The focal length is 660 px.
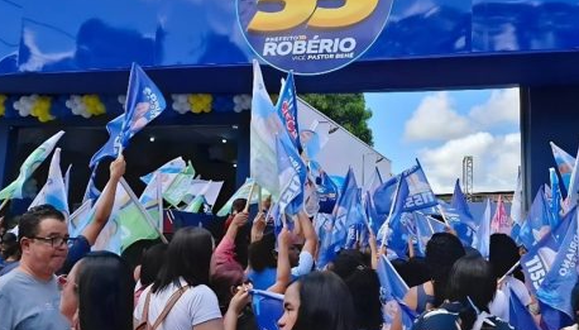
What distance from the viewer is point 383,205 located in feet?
26.5

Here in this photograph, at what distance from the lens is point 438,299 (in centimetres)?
388

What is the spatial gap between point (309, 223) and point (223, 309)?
3.40 feet

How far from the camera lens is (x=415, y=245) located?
7.96m

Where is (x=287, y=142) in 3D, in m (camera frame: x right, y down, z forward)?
(-0.01, -0.17, 4.89)

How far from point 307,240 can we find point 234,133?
8898mm

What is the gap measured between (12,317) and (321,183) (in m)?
6.22

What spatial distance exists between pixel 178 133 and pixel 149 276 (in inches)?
401

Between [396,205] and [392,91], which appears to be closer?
[396,205]

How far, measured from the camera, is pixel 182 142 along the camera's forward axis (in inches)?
585

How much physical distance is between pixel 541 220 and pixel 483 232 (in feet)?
3.32

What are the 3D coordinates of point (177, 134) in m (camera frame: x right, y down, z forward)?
(-2.32, -0.63, 14.02)

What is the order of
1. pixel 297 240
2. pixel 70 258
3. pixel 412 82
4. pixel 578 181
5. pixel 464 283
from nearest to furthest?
1. pixel 464 283
2. pixel 70 258
3. pixel 297 240
4. pixel 578 181
5. pixel 412 82

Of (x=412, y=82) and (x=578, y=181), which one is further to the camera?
(x=412, y=82)

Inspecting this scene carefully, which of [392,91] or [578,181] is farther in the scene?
[392,91]

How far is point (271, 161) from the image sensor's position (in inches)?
192

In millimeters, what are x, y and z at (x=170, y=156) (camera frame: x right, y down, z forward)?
(-2713, -199, 15356)

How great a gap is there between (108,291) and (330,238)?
4075 millimetres

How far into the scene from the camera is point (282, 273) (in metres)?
4.09

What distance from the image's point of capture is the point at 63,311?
10.5ft

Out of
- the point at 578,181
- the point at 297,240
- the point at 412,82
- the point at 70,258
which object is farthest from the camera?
the point at 412,82

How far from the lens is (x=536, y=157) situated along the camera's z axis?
1019 cm

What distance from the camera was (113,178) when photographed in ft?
14.0
